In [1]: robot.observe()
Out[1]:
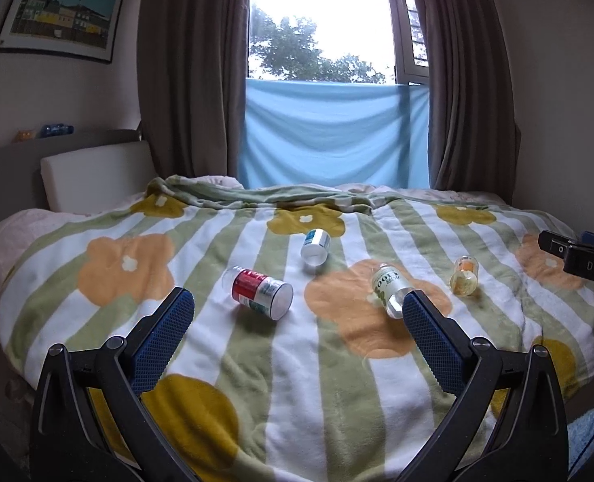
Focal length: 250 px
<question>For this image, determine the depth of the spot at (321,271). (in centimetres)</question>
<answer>55.5 centimetres.</answer>
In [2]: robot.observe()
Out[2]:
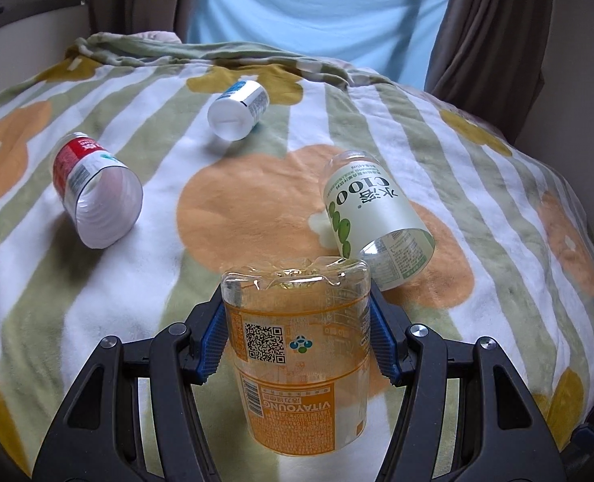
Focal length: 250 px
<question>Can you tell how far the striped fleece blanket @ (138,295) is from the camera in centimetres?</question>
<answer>13.8 centimetres.</answer>
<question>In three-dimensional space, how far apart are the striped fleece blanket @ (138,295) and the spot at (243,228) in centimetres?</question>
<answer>9.8 centimetres.</answer>
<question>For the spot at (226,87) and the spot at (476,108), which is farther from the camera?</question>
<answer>The spot at (476,108).</answer>
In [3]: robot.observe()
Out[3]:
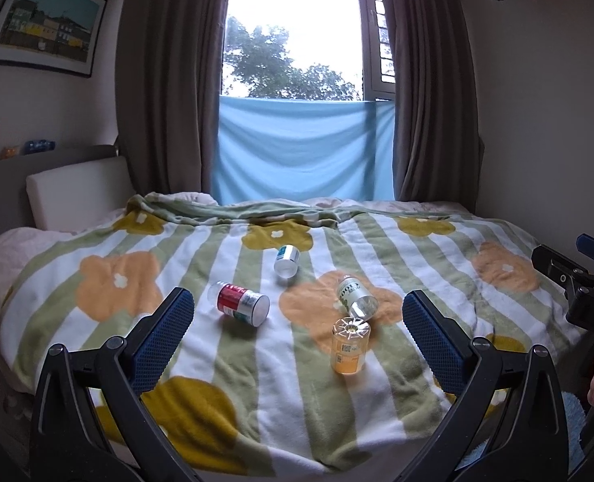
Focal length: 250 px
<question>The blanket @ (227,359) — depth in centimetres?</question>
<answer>38.3 centimetres.</answer>
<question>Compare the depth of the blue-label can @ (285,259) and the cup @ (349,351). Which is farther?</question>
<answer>The blue-label can.</answer>
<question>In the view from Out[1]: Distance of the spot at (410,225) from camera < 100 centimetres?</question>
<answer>Yes.</answer>
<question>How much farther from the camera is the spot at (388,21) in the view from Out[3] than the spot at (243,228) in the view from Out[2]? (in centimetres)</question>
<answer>79.9 centimetres.</answer>
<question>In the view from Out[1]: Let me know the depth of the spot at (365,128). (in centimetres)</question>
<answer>125.3 centimetres.</answer>
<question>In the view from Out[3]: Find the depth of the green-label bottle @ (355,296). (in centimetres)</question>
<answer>47.7 centimetres.</answer>
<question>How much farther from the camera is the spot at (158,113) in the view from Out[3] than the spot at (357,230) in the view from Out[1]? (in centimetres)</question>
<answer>29.6 centimetres.</answer>
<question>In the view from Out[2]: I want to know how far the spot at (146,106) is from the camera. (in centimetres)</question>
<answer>31.0 centimetres.</answer>
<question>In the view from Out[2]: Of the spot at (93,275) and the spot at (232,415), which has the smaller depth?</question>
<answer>The spot at (232,415).</answer>
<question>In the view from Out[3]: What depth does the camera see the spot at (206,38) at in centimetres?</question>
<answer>91.2 centimetres.</answer>
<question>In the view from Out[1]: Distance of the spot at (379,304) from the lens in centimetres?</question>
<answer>43.7 centimetres.</answer>
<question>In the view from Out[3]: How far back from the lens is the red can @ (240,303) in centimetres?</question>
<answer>46.5 centimetres.</answer>
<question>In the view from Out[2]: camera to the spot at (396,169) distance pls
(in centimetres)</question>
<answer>30.8 centimetres.</answer>
